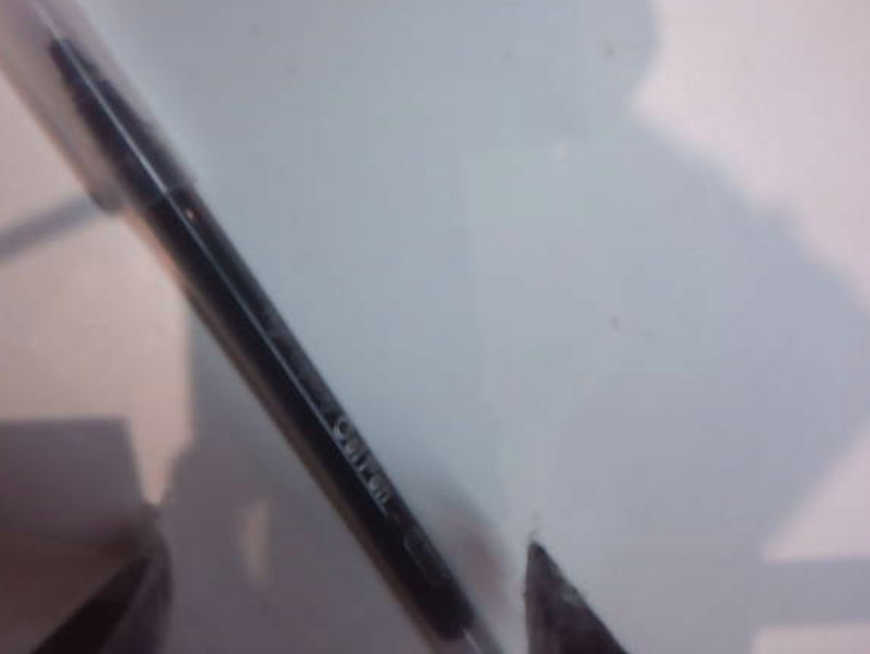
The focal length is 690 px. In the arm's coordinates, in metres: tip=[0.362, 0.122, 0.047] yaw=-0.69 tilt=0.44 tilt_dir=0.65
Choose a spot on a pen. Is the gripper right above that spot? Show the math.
Pen: at (46, 46)
Spot straight below the gripper: (345, 520)
Gap right in the image ≈ -0.041 m
Gap up in the image ≈ 0.069 m
Image right, in the arm's axes = (cos(yaw), sin(yaw)) = (cos(-0.69), sin(-0.69)) = (0.771, -0.637)
Image up, in the arm's axes = (-sin(yaw), cos(yaw)) = (0.637, 0.771)
Move = gap right × image right + gap up × image up = -0.041 × (0.771, -0.637) + 0.069 × (0.637, 0.771) = (0.012, 0.079) m
Target = tip + move = (0.362, 0.122) + (0.012, 0.079) = (0.374, 0.201) m
Distance to move = √(0.012² + 0.079²) = 0.080 m
Lined up (within 0.02 m)? 0.080 ≥ 0.02, so no
